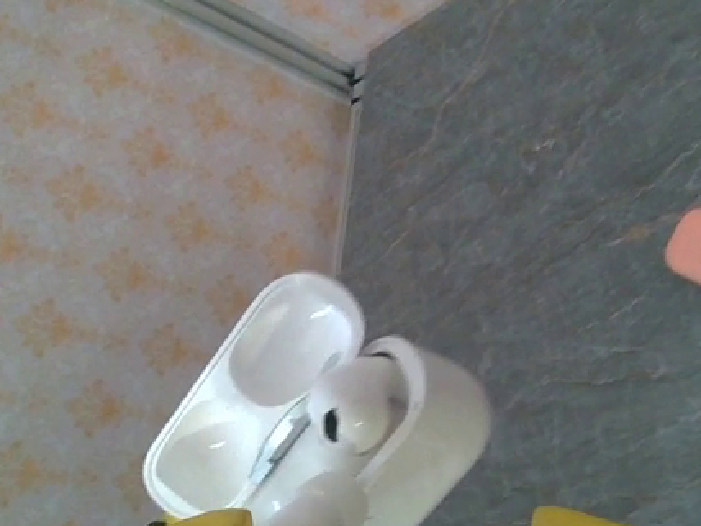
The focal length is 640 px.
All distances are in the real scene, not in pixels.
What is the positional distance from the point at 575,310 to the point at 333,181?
47.9 cm

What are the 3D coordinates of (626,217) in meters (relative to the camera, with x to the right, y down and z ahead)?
(0.200, -0.033, 0.454)

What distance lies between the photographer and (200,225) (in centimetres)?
76.6

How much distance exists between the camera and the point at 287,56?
0.844 meters

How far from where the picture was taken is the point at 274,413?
12.4 cm

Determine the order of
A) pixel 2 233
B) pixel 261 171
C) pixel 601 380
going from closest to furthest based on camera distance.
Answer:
pixel 601 380 → pixel 2 233 → pixel 261 171

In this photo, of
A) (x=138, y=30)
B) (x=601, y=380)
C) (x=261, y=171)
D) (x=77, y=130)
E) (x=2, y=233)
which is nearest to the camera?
(x=601, y=380)

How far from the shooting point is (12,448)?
0.621 m

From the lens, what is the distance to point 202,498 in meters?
0.129

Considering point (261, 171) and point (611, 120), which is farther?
point (261, 171)

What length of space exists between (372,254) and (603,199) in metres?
0.291

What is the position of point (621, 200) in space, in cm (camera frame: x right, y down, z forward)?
(20.0, -4.6, 46.2)

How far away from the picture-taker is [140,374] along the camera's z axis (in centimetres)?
70.0

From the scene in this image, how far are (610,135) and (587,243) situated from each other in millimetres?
86

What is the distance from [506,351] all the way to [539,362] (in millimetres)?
35

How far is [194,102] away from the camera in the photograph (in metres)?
0.784

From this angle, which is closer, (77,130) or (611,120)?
(611,120)

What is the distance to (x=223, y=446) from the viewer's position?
4.95 inches

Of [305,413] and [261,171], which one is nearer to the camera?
[305,413]

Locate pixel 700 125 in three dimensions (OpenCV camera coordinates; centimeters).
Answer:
(23.8, -9.4, 42.5)

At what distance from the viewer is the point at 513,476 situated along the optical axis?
479 millimetres

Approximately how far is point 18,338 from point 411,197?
1.363ft

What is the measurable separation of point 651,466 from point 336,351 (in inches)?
13.86
